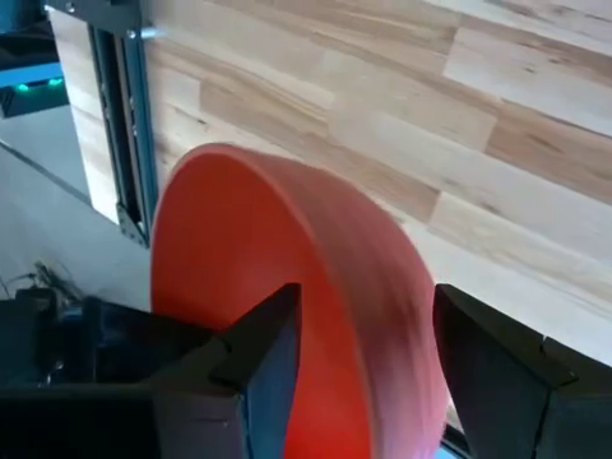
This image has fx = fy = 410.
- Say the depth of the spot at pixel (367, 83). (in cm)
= 33.4
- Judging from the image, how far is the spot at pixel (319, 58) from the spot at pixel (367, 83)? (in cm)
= 4.9
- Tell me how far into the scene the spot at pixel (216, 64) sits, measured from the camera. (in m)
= 0.425
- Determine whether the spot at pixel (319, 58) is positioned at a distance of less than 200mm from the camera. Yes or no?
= no
